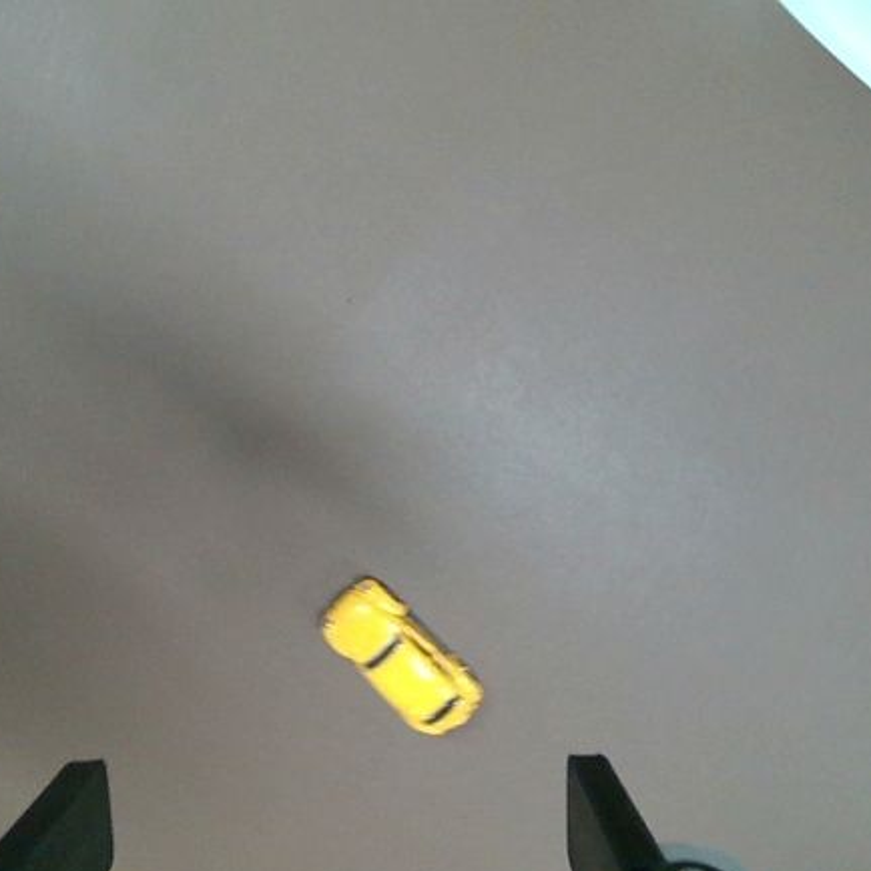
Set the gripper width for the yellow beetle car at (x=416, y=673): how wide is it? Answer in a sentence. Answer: A grasp on the yellow beetle car at (x=416, y=673) requires a jaw opening of about 4.5cm.
